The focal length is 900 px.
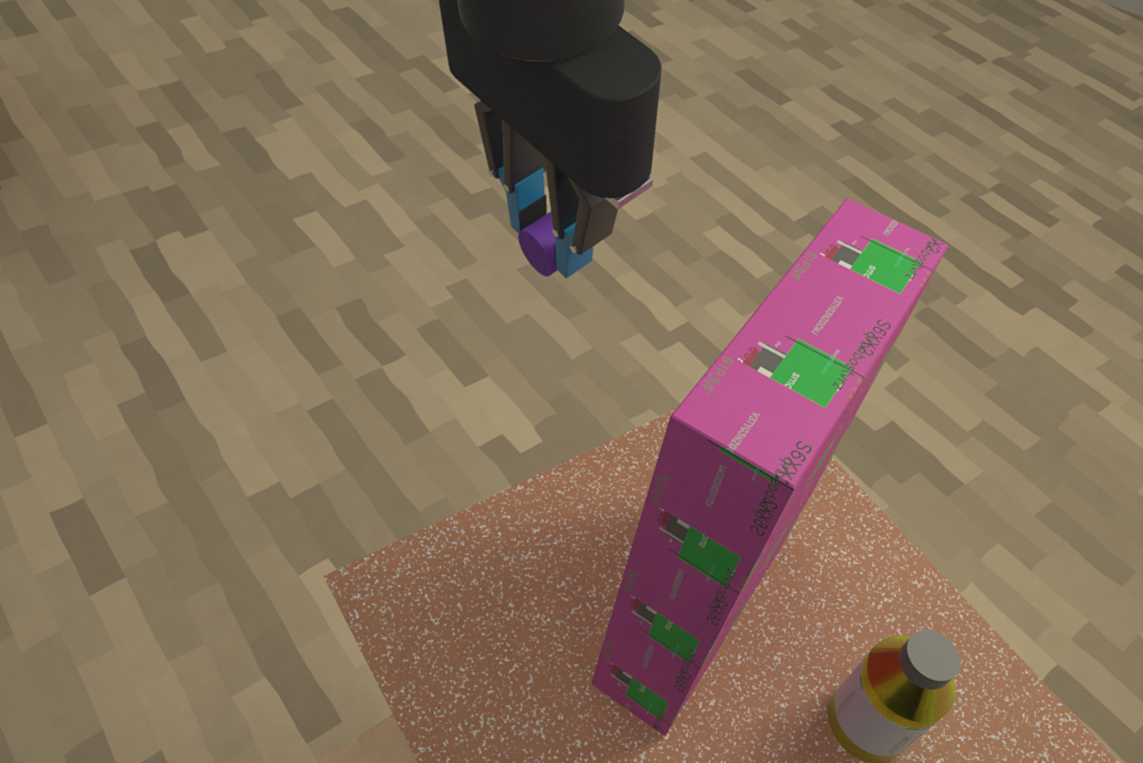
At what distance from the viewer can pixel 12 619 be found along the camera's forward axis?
122.7 centimetres

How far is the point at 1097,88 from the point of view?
2.431 m

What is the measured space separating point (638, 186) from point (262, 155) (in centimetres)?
167.6

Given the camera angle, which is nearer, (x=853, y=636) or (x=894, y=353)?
(x=853, y=636)

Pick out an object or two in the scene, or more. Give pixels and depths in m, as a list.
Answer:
- bottle (895,695): 0.518 m

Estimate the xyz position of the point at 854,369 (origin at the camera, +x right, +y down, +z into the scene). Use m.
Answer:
(0.124, -0.005, 0.395)

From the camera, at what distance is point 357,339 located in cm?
160.8

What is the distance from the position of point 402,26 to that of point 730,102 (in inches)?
33.54

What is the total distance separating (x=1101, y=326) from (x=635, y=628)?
169.3 cm

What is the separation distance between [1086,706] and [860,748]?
952 millimetres

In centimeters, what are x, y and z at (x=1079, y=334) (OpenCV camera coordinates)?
(101.2, -9.3, 180.0)

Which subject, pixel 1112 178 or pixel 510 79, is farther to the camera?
pixel 1112 178

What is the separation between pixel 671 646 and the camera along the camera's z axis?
0.491 metres

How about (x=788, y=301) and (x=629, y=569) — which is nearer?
(x=788, y=301)

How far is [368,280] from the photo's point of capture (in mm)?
1704

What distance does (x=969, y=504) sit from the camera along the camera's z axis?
150.6 centimetres

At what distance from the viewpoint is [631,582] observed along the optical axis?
47.4 cm

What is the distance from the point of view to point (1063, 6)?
2.727 m
